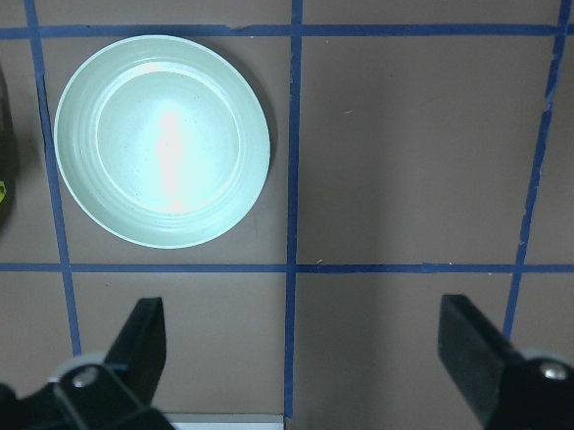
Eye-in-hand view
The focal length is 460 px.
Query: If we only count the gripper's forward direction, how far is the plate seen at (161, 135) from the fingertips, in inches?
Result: About 11.4 in
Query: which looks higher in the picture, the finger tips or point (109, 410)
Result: The finger tips
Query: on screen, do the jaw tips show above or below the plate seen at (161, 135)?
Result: Below
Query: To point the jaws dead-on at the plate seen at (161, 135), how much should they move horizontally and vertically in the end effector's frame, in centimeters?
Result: 12.0 cm left and 3.5 cm up
